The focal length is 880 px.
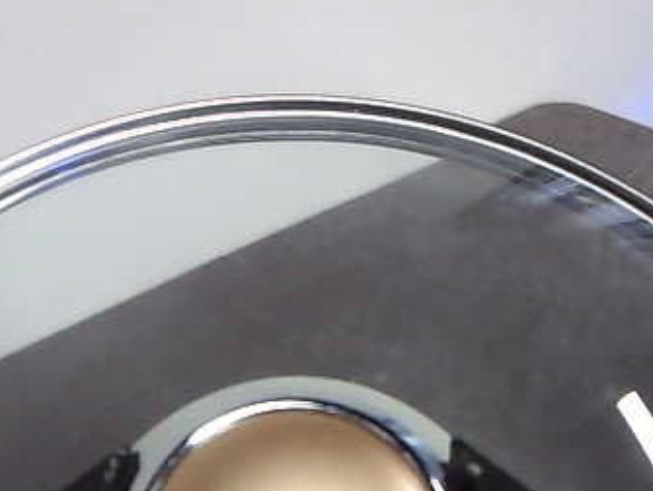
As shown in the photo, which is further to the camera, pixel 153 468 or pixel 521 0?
pixel 521 0

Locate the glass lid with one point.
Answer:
[472,273]

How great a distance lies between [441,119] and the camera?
210mm

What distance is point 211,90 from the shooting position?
2.908 ft

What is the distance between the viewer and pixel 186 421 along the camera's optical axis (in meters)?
0.114

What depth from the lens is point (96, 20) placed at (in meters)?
0.779

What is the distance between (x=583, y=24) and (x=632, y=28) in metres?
0.110

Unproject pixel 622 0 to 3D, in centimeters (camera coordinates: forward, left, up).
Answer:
(123.2, -39.7, 32.8)

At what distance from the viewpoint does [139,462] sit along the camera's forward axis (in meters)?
0.119

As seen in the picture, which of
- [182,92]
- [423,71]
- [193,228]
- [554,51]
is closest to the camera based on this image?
[193,228]

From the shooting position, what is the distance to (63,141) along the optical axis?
19.1 cm

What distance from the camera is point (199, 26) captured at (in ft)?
2.778

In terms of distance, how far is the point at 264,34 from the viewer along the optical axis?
2.938 feet

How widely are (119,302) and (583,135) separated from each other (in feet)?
2.212

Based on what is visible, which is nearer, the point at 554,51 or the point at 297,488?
the point at 297,488

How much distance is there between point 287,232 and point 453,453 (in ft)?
2.086

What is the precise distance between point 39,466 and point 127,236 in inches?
7.86

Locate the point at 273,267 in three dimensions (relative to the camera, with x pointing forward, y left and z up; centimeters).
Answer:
(74.9, 4.5, -1.9)
